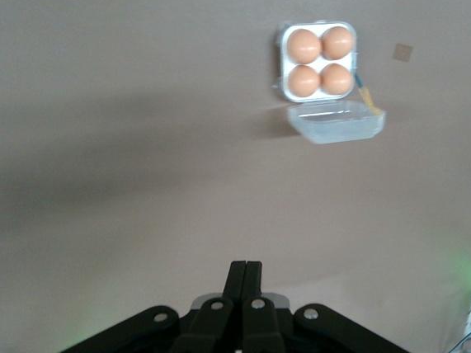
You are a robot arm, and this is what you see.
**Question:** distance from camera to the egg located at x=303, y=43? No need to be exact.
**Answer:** Roughly 16 in.

